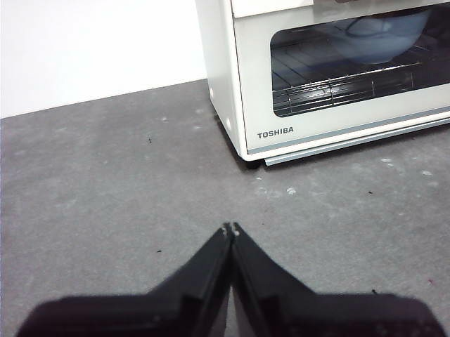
how far to the cream oven at <366, 78> from the fingertips
No need to be exact.
Answer:
12 inches.
How far are you from the blue bowl at <368, 40>? Measure from the fingertips. No need to be exact.
Answer:
11 inches.
